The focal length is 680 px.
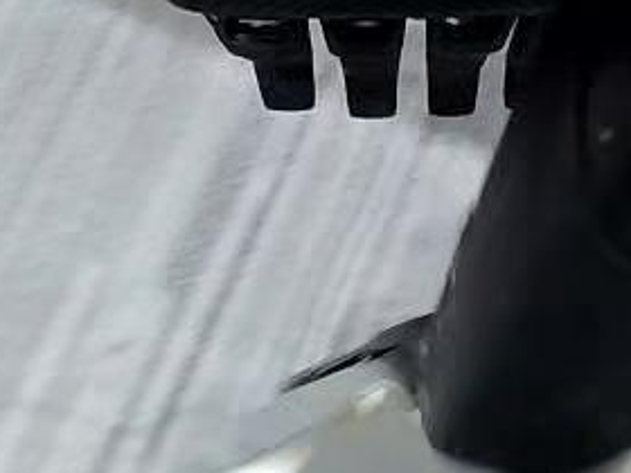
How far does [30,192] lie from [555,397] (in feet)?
2.059

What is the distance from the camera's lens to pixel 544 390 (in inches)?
2.69

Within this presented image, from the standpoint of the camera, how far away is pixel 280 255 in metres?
0.598

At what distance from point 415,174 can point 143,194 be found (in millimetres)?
238

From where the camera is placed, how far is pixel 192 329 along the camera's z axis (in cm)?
59.7

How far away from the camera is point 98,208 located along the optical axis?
0.624 meters

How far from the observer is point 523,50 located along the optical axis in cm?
11.3

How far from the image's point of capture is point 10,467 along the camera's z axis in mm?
598

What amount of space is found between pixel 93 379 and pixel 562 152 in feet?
1.953

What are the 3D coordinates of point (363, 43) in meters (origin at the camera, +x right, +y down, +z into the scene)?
(0.009, -0.036, 0.125)

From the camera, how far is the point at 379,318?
0.579 meters

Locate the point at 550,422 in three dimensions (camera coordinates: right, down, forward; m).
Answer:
(0.025, 0.020, 0.070)

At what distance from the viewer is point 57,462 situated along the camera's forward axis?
1.945 ft

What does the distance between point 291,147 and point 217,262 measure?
119 mm

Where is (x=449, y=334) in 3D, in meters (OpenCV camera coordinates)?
(0.016, 0.012, 0.080)

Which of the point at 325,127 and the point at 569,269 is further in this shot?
the point at 325,127

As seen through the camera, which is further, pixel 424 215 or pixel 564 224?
pixel 424 215

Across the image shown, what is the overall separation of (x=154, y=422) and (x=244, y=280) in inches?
5.30

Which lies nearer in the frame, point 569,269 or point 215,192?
point 569,269

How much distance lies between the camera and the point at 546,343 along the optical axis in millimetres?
64
